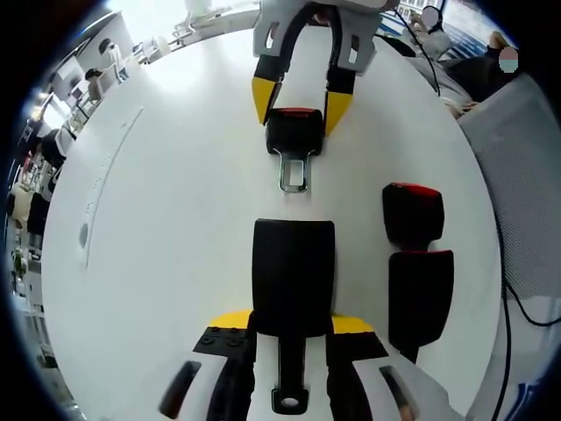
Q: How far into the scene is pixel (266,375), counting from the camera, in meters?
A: 0.110 m from the camera.
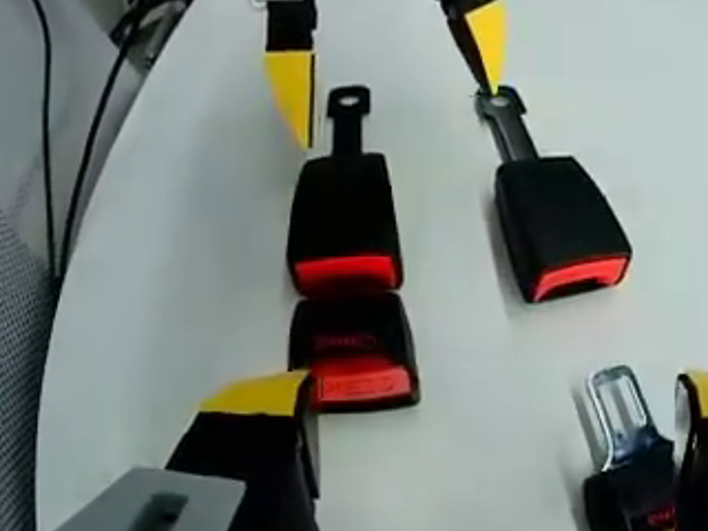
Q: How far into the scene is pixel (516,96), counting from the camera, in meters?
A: 0.279 m from the camera.
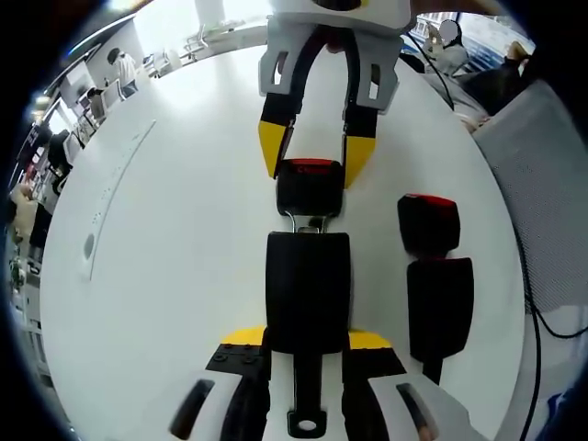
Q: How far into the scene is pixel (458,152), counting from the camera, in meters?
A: 0.186 m from the camera.
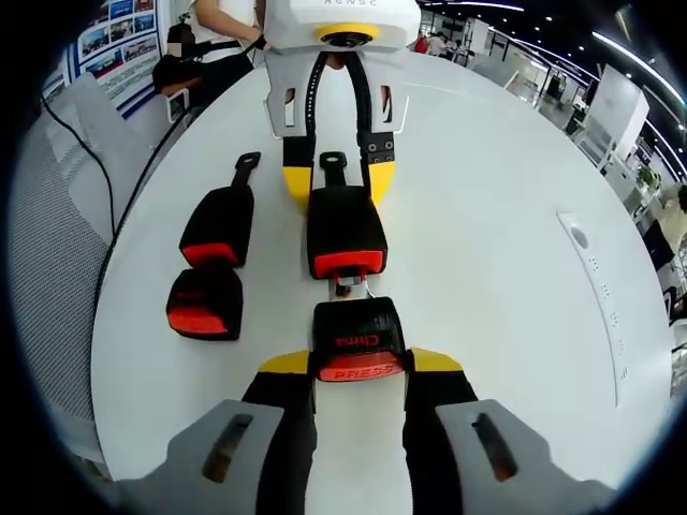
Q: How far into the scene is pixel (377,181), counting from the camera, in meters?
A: 0.167 m from the camera.
